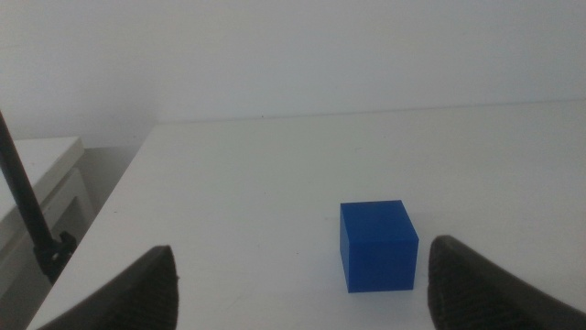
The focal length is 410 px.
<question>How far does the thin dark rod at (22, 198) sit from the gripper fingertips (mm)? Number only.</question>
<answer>386</answer>
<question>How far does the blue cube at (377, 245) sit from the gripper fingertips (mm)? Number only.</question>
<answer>186</answer>
